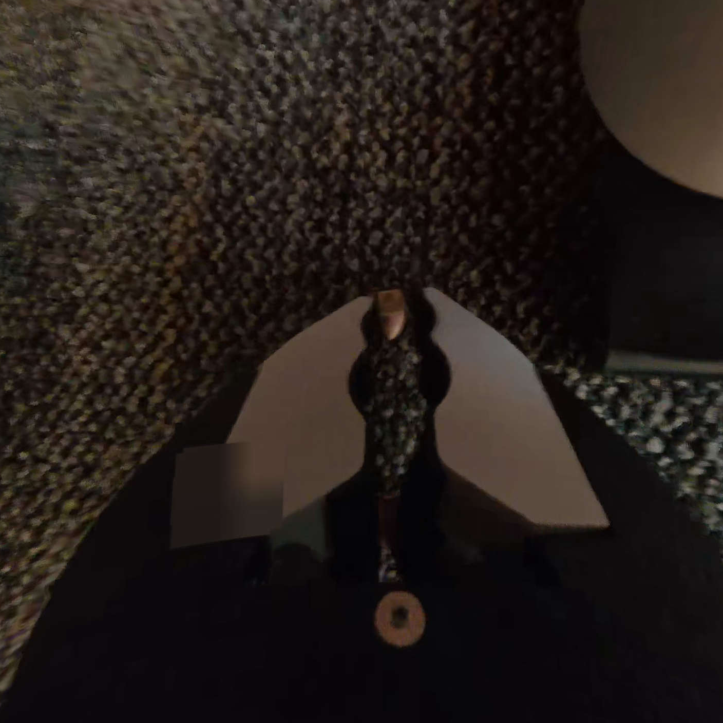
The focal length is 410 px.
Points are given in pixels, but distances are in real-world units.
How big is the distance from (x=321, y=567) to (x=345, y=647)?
0.038ft

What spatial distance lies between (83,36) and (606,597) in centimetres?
27.3

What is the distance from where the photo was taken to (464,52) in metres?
0.139

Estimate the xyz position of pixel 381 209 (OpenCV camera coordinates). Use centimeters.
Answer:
(0.9, -5.6, 14.6)

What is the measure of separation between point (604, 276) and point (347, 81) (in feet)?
0.390

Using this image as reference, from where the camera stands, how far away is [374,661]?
0.159 ft

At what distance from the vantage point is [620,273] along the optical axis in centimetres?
9.8

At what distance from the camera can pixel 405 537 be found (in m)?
0.138

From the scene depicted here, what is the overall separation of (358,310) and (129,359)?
0.106m

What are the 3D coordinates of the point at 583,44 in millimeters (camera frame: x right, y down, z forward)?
(56, -80, 93)

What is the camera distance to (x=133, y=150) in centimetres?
17.9

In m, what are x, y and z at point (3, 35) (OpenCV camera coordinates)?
(-0.166, -0.154, 0.203)

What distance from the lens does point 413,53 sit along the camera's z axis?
5.73 inches

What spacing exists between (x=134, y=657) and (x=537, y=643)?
4.5 centimetres

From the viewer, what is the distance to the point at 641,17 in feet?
0.221

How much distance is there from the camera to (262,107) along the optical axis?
163 mm

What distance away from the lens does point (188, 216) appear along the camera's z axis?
169 mm
